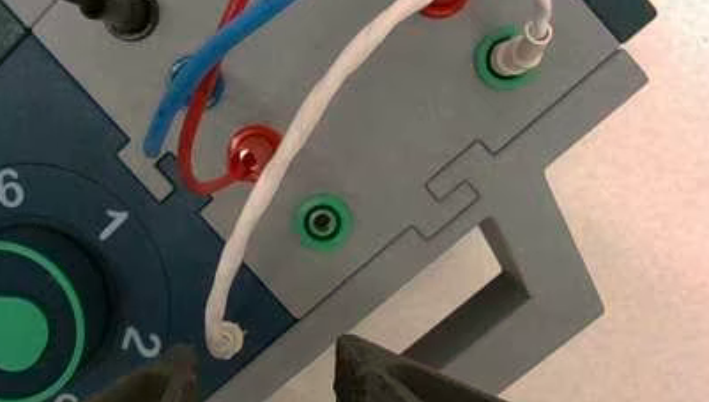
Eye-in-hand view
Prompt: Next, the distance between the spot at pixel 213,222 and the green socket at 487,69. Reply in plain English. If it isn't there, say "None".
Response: Around 0.074 m.

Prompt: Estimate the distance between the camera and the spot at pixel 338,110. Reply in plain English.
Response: It's 0.184 m away.

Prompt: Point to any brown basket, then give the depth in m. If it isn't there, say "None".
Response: None

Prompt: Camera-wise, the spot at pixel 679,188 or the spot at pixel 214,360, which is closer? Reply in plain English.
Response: The spot at pixel 214,360.

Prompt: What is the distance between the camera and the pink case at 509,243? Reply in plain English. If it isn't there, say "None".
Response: None

